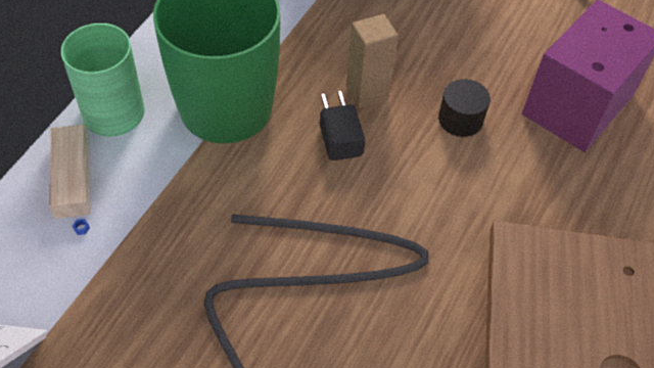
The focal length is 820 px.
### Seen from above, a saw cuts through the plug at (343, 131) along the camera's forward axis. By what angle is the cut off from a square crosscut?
78 degrees

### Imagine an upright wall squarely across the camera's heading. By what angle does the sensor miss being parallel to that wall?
55 degrees

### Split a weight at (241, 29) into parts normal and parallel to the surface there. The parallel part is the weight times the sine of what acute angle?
86 degrees

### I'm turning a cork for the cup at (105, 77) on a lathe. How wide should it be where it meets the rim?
0.04 m

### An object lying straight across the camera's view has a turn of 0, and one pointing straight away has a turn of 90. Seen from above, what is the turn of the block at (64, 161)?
80 degrees

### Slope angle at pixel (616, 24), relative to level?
0 degrees

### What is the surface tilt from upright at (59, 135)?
90 degrees

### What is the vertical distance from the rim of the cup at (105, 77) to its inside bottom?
0.07 m

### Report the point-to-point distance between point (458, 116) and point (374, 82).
0.06 m

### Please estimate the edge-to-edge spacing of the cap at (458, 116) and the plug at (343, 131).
0.06 m

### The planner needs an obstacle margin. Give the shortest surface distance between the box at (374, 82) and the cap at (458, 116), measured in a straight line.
0.04 m

